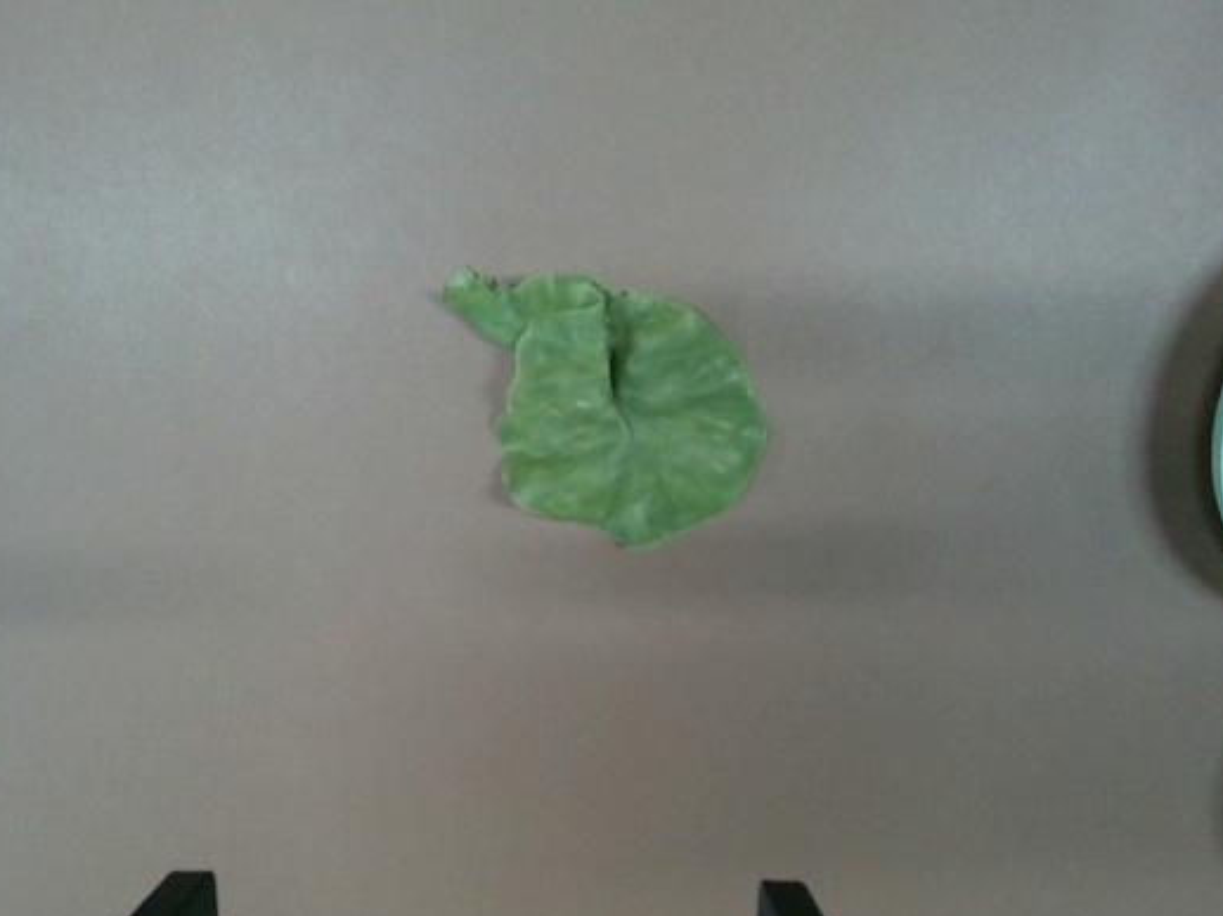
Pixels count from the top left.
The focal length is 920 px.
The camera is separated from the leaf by 39 cm.
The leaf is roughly 10 cm across.
